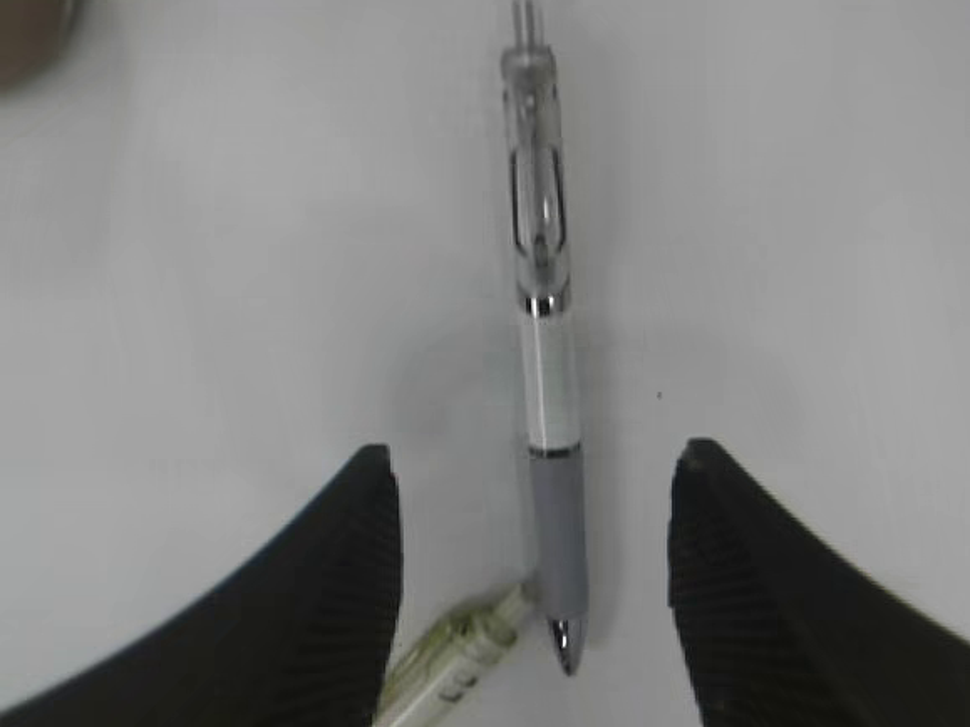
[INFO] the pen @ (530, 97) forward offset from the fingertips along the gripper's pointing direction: 6.8 cm
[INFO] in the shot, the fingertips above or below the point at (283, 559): above
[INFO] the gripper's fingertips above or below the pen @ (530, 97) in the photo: below
